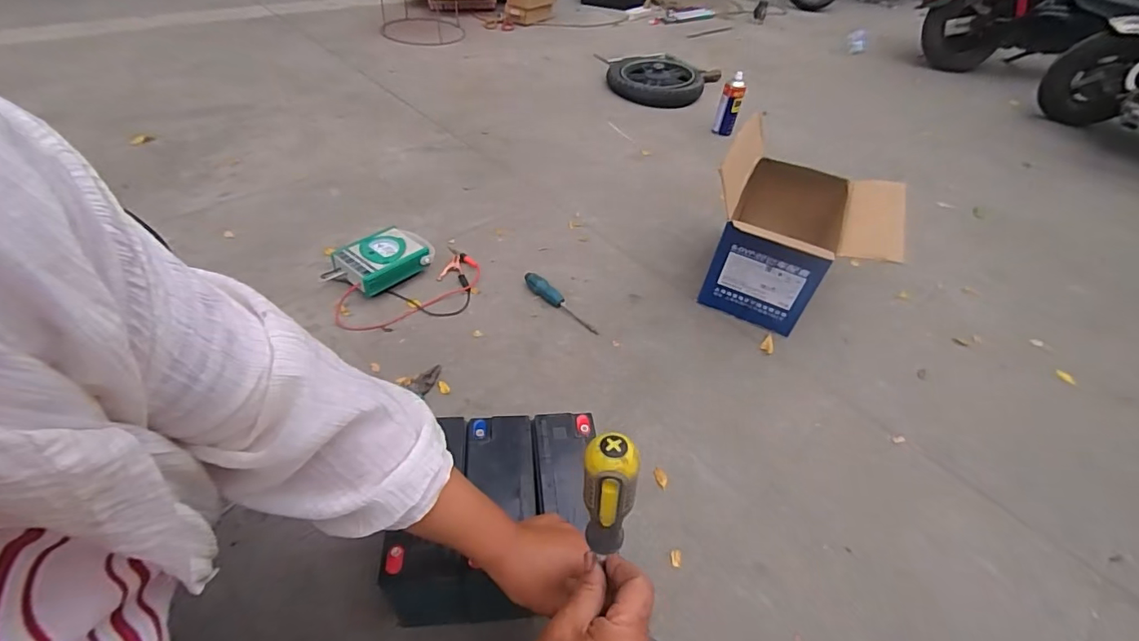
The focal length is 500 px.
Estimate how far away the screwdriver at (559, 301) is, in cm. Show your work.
Opposite edges: (524, 279), (599, 331)
Real size parallel to the image plane: about 17.7 cm
Apparent size = sqrt((599 - 524)^2 + (331 - 279)^2) = 91 px
Depth = focal length * real size / apparent size = 500 * 17.7 / 91 = 97.3 cm
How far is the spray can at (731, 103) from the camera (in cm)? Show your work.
Opposite edges: (740, 70), (719, 135)
Real size parallel to the image plane: about 21.2 cm
Apparent size = sqrt((740 - 719)^2 + (135 - 70)^2) = 68 px
Depth = focal length * real size / apparent size = 500 * 21.2 / 68 = 155.9 cm
